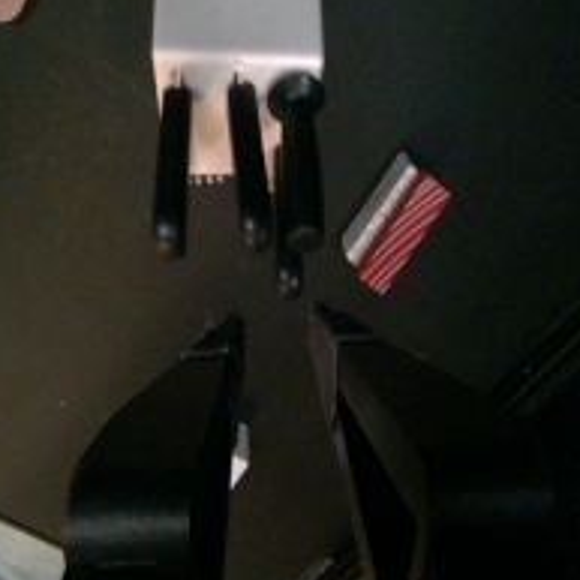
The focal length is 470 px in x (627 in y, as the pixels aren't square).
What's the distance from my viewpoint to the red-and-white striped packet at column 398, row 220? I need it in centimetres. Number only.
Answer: 34.8
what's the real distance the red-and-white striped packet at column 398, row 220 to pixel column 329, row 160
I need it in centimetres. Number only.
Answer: 6.0
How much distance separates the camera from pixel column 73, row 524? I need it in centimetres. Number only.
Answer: 7.0
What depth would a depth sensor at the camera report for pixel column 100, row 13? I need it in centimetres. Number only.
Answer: 28.3
